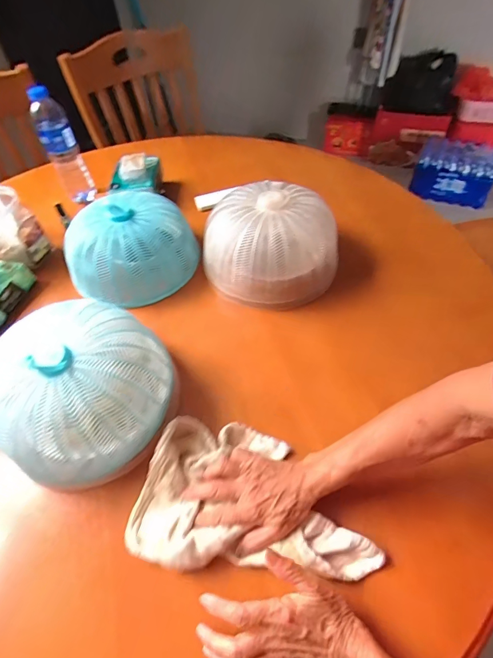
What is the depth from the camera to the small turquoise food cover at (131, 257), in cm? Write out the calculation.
Opposite edges: (63, 249), (200, 249)
Physical size parallel to the image plane ~ 24.7 cm
Size in the image = 200 - 63 = 137 px
Focal length ~ 370 px
Depth = focal length * physical size / size in the image = 370 * 24.7 / 137 = 66.7 cm
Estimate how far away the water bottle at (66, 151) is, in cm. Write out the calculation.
Opposite edges: (35, 84), (84, 204)
Physical size parallel to the image plane ~ 27.9 cm
Size in the image = sqrt((84 - 35)**2 + (204 - 84)**2) = 130 px
Depth = focal length * physical size / size in the image = 370 * 27.9 / 130 = 79.4 cm
